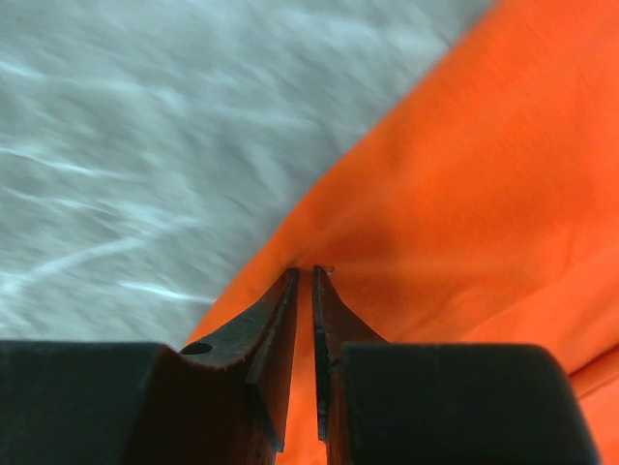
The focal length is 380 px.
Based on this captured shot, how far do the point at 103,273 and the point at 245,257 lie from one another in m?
0.06

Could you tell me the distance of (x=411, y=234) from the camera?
0.14 m

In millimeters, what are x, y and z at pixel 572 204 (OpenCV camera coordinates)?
(87, -9, 129)

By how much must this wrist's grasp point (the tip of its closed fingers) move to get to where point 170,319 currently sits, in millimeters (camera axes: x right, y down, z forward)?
(-58, 20, 16)

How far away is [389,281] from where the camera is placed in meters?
0.15

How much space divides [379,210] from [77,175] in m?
0.11

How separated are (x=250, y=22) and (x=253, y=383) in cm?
9.5

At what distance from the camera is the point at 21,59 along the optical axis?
0.371 ft

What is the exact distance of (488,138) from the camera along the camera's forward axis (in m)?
0.12

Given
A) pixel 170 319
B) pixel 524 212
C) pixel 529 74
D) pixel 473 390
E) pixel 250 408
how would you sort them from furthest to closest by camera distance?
pixel 170 319
pixel 524 212
pixel 529 74
pixel 250 408
pixel 473 390

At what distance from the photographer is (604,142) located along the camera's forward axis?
120mm

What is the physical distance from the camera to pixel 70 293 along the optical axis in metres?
0.16

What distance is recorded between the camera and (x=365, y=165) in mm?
126

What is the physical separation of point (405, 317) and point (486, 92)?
0.295ft

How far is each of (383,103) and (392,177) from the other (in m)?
0.02

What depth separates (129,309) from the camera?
163 millimetres

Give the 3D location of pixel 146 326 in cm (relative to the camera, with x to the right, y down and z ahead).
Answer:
(-7.6, 4.3, 16.8)

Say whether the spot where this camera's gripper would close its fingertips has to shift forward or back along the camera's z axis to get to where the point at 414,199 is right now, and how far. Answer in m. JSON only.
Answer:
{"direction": "back", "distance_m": 0.019}

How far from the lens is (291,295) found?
0.13 m

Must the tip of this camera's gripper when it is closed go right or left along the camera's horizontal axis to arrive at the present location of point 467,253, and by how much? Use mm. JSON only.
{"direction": "right", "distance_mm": 61}

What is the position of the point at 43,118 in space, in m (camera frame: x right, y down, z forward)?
(-0.089, -0.036, 0.122)

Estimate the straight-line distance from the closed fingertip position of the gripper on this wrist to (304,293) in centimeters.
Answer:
0.6

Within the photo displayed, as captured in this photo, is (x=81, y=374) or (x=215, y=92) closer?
(x=81, y=374)

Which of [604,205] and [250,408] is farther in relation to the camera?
[604,205]

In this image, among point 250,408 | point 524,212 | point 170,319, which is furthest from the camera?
point 170,319

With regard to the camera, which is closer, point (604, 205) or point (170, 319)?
point (604, 205)

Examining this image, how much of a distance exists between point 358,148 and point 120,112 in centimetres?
7.7
